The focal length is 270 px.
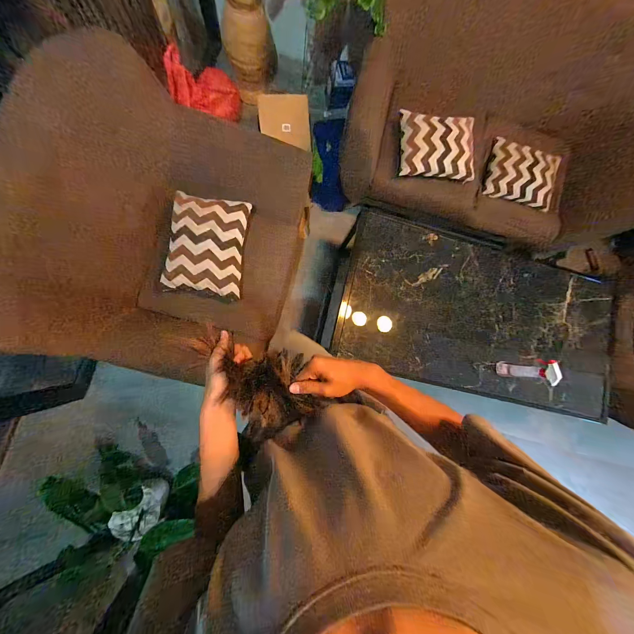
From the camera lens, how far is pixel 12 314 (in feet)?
2.004

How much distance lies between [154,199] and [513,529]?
1126 millimetres

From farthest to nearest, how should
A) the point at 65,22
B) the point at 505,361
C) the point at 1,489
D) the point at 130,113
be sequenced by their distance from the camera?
the point at 505,361 > the point at 130,113 > the point at 65,22 > the point at 1,489

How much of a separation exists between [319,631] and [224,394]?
342 millimetres

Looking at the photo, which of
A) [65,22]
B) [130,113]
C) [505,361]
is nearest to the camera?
[65,22]

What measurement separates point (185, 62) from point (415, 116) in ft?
4.574

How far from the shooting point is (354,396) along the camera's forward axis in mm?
547

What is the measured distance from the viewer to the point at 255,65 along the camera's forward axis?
51.91 inches

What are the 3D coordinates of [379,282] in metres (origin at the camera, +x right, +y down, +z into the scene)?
(0.254, -0.140, 1.095)

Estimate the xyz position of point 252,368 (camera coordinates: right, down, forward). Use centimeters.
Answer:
(-11.1, 8.9, 46.8)

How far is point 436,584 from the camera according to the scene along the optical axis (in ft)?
0.551

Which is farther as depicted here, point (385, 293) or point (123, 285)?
point (385, 293)

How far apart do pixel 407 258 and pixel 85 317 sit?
3.653ft

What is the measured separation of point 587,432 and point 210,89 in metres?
2.162

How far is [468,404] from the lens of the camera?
1.223 metres

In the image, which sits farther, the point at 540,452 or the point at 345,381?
the point at 540,452

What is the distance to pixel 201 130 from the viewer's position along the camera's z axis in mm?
947

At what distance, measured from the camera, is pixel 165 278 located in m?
0.925

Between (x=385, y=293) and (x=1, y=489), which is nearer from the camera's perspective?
(x=1, y=489)

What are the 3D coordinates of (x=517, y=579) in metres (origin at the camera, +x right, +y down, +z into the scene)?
(0.128, 0.168, 0.174)

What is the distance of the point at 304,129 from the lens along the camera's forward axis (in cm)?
134.9

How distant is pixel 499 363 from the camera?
1.109 m

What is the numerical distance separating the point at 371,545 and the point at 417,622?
0.148ft
